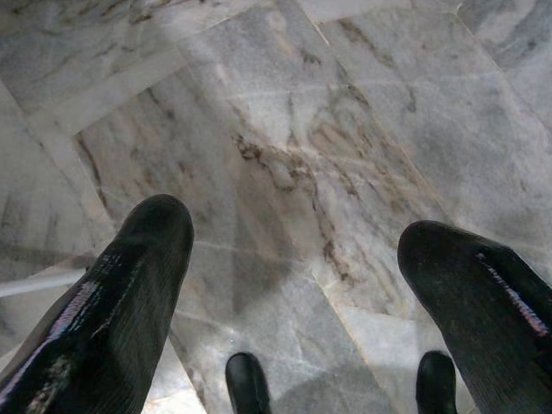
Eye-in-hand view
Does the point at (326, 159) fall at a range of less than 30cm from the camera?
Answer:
no
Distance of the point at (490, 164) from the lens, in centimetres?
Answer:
76.6cm
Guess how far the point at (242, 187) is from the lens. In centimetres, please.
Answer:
75.2cm
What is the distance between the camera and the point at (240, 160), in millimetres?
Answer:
765mm
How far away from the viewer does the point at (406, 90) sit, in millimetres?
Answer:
800mm
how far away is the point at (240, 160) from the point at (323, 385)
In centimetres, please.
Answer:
47.8cm
